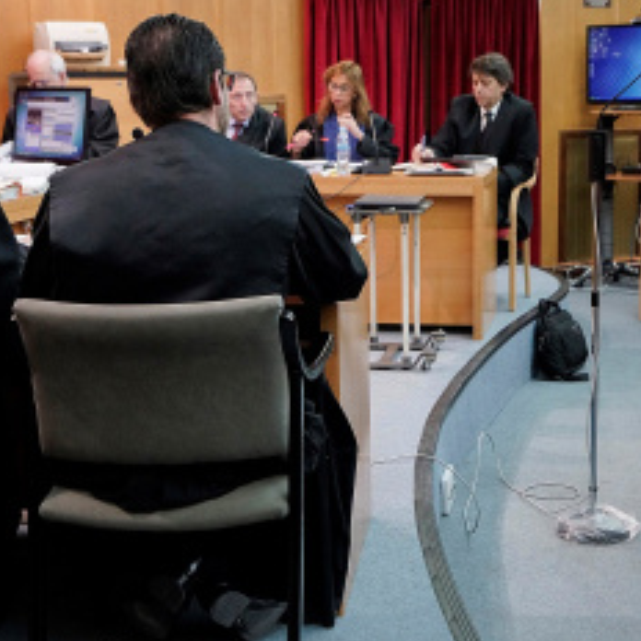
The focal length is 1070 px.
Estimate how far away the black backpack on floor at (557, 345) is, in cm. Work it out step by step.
Edges: (557, 302), (558, 381)
Real size ≈ 37.6 cm
Size in pixels = √((558 - 557)² + (381 - 302)²) = 79 px
Distance = focal length · real size / size in pixels = 1070 · 37.6 / 79 = 509.3 cm
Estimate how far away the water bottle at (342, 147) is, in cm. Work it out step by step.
Edges: (343, 125), (338, 168)
Real size ≈ 23.5 cm
Size in pixels = √((343 - 338)² + (168 - 125)²) = 43 px
Distance = focal length · real size / size in pixels = 1070 · 23.5 / 43 = 584.8 cm
